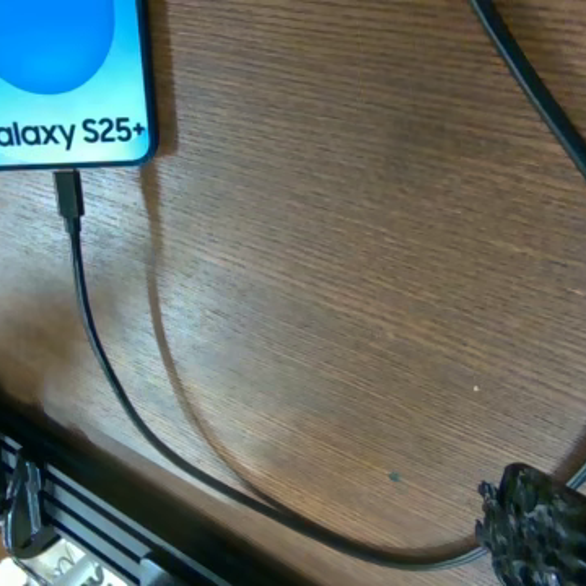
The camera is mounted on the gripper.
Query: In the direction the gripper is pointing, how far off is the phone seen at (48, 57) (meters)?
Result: 0.144m
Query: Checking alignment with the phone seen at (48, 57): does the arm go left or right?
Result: Left
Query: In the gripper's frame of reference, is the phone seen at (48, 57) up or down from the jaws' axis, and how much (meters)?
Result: Up: 0.069m
